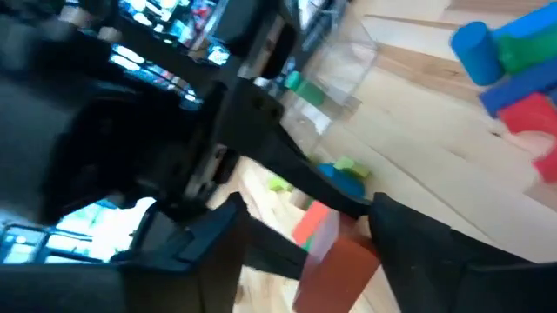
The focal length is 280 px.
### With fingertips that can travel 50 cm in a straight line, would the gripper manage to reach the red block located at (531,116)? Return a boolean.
True

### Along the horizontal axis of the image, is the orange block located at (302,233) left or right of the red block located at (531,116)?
Left

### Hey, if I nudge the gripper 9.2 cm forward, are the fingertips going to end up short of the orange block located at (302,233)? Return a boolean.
True

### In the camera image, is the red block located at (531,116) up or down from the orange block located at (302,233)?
Up

